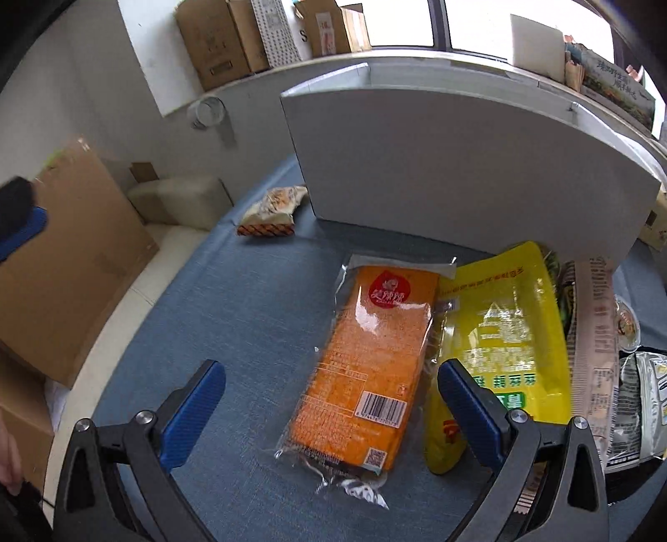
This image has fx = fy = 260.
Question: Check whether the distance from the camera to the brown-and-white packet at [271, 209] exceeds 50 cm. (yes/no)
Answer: No.

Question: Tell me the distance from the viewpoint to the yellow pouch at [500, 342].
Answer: Depth: 10.8 cm.

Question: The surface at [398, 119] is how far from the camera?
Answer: That's 12.7 cm.

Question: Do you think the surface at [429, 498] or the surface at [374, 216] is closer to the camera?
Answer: Should be the surface at [429, 498].

